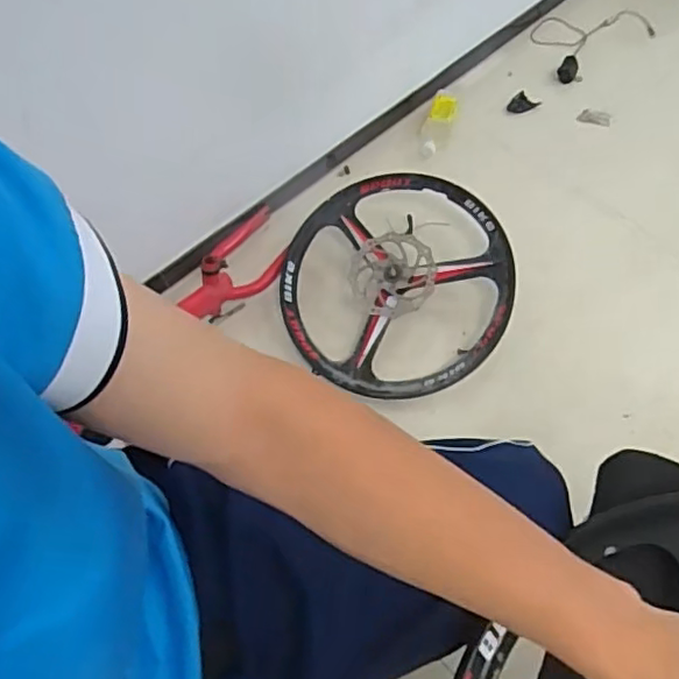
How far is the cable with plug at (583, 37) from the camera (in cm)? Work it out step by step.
Endpoints: (554, 75), (649, 20)
True size: about 26.4 cm
Size in the image = sqrt((649 - 554)^2 + (75 - 20)^2) = 110 px
Focal length: about 670 px
Distance from the camera = focal length * true size / size in the image = 670 * 26.4 / 110 = 160.8 cm
